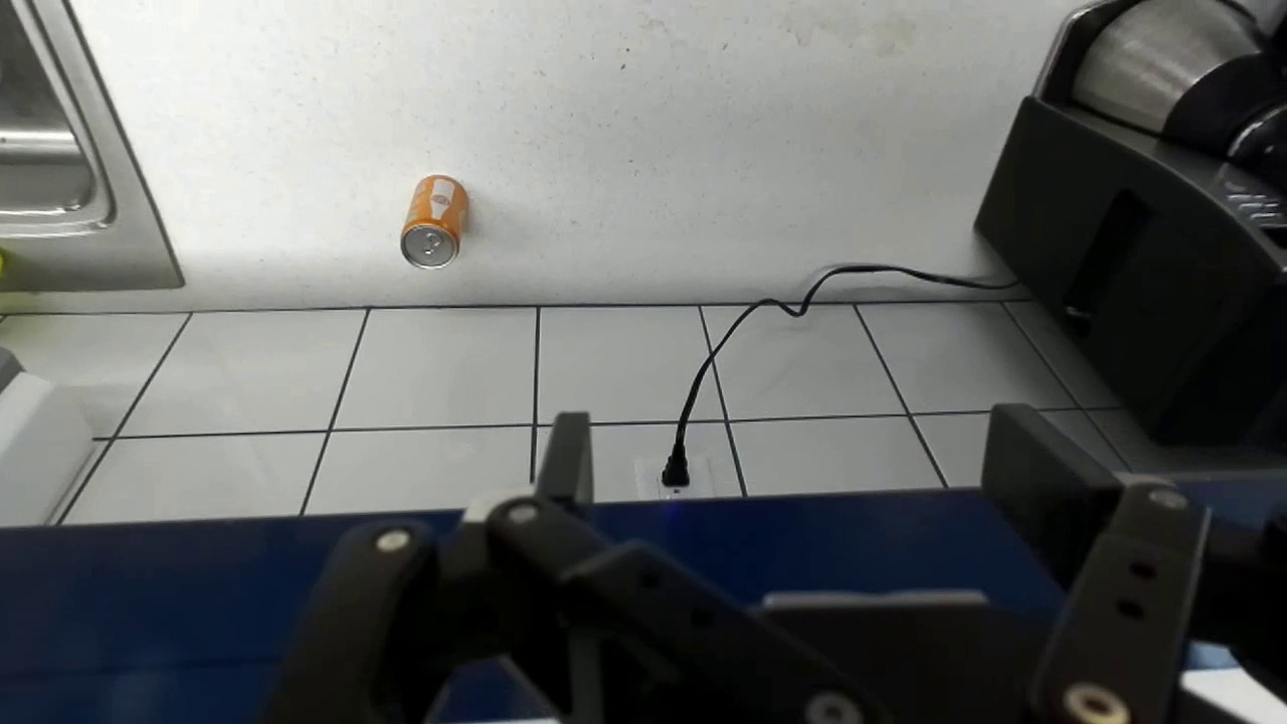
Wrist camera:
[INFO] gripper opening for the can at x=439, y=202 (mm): 53
